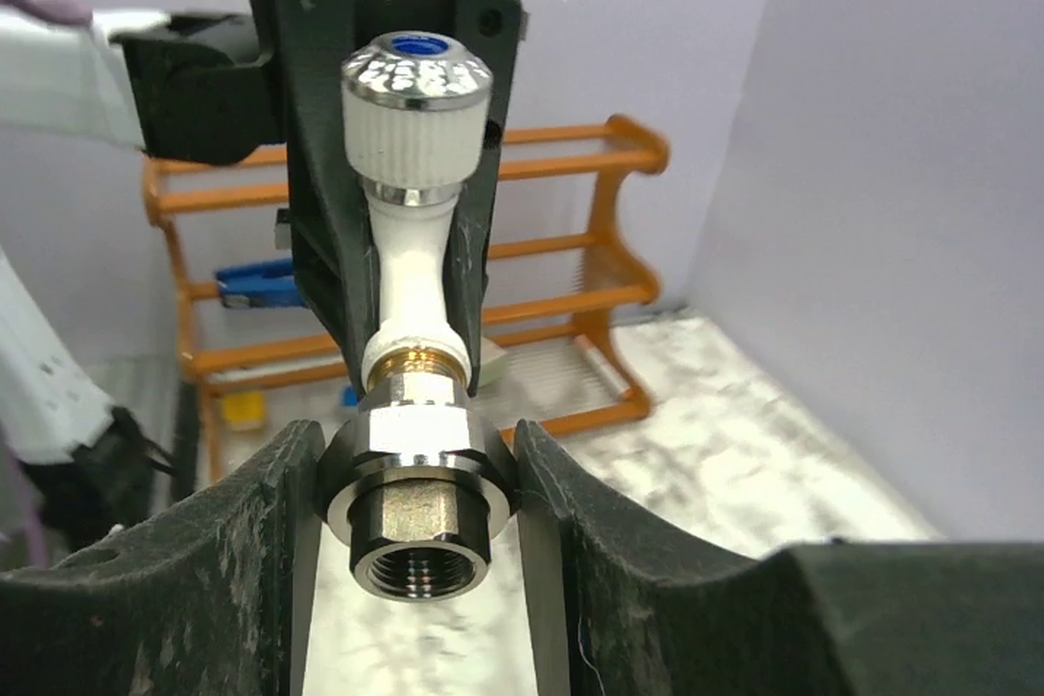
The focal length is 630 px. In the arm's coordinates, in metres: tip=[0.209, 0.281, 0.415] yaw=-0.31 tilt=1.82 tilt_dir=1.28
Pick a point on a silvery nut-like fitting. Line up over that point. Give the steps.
Silvery nut-like fitting: at (418, 484)
Going straight down, the gripper lands at: (419, 433)
Offset right in the image ≈ 0.001 m
Offset up in the image ≈ -0.025 m
Image right, in the arm's axes = (cos(yaw), sin(yaw)) = (cos(-0.31), sin(-0.31)) = (0.952, -0.305)
Image up, in the arm's axes = (-sin(yaw), cos(yaw)) = (0.305, 0.952)
Move = offset right × image right + offset up × image up = 0.001 × (0.952, -0.305) + (-0.025) × (0.305, 0.952) = (-0.007, -0.024) m
New position = tip + move = (0.209, 0.281) + (-0.007, -0.024) = (0.202, 0.257) m
Distance to move = √((-0.007)² + (-0.024)²) = 0.025 m
Lined up already (within 0.02 m)? 0.025 ≥ 0.02, so no
